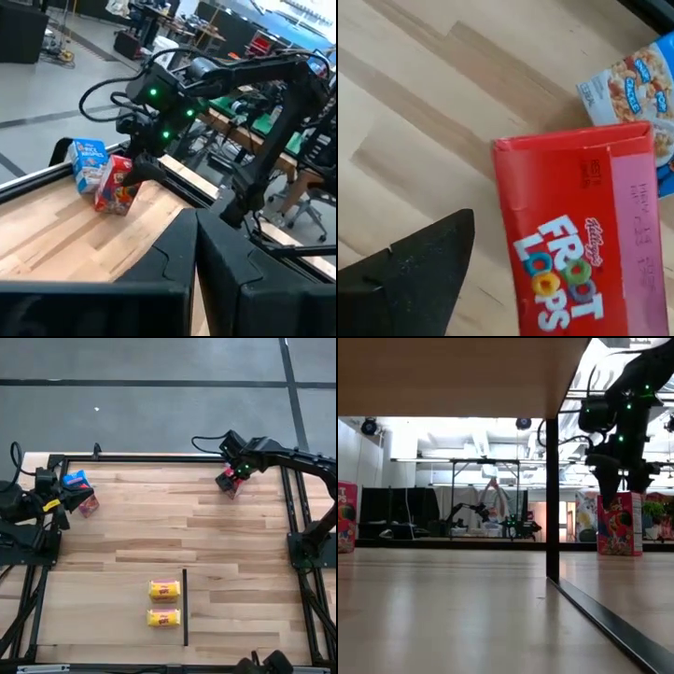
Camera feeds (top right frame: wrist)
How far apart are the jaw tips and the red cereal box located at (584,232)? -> 32 mm
